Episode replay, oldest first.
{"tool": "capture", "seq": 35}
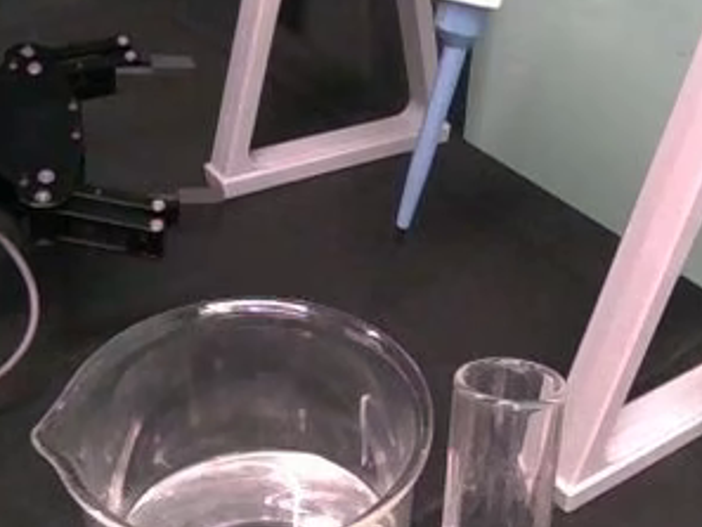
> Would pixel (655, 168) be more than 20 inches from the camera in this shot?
Nope.
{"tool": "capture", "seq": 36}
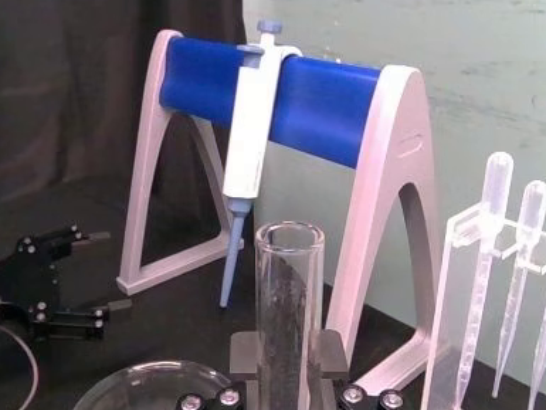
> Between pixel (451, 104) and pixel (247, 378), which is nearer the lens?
pixel (247, 378)
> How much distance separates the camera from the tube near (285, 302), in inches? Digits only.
5.5
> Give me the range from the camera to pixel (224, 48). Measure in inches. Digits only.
19.4
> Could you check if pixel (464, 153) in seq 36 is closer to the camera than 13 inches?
Nope.
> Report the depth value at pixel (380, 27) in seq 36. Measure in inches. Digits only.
32.1
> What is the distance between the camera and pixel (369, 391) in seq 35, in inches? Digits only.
10.6
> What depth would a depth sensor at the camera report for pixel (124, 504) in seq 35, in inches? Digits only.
10.4
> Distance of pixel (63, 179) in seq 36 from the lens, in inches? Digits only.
35.5
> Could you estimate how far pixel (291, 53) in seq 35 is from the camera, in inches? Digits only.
28.7
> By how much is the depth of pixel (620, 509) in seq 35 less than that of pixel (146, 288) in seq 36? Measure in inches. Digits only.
10.3
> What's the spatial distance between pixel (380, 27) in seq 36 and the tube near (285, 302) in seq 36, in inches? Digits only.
29.5
